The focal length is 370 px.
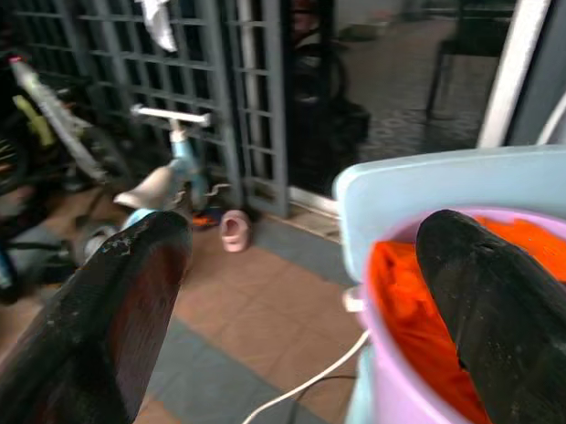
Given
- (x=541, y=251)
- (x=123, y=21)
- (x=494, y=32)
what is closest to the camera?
(x=541, y=251)

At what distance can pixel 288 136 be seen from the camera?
122.6 cm

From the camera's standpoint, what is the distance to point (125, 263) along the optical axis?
69 mm

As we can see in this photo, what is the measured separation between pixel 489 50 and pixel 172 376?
115.3cm

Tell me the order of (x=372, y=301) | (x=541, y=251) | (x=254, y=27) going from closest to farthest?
(x=372, y=301)
(x=541, y=251)
(x=254, y=27)

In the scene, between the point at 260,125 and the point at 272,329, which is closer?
the point at 272,329

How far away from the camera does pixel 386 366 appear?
1.015 feet

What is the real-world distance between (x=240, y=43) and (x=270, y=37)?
0.405 feet

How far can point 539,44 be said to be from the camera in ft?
2.527

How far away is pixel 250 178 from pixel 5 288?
833 mm

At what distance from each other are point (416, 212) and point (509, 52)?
2.008 ft

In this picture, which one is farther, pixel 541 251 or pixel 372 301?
pixel 541 251

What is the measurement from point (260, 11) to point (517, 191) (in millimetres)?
872

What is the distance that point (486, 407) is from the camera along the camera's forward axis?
0.243 feet

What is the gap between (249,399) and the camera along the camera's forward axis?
0.891 meters

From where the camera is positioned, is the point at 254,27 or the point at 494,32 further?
the point at 254,27

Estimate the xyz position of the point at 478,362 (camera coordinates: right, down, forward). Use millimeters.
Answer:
(41, 31, 76)

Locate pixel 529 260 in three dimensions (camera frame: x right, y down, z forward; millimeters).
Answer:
(47, 9, 70)

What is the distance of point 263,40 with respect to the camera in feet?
3.568

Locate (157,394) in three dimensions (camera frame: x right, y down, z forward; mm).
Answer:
(-312, 454, 910)

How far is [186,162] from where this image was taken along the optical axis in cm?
129.1

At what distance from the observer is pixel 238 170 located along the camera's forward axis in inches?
53.03

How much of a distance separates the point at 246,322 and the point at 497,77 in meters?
0.929
